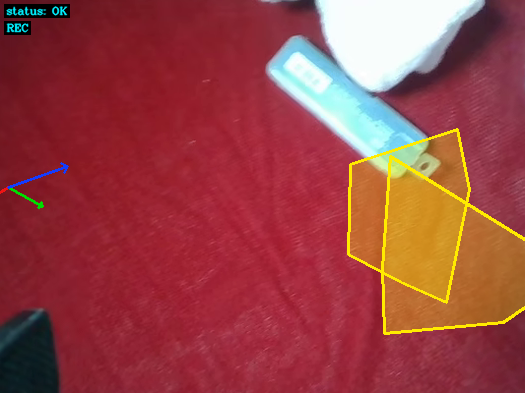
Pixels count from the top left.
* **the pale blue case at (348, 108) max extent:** 0.14 m.
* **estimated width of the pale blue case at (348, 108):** 0.04 m.
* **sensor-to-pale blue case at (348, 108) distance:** 0.42 m.
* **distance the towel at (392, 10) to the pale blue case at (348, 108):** 0.08 m.
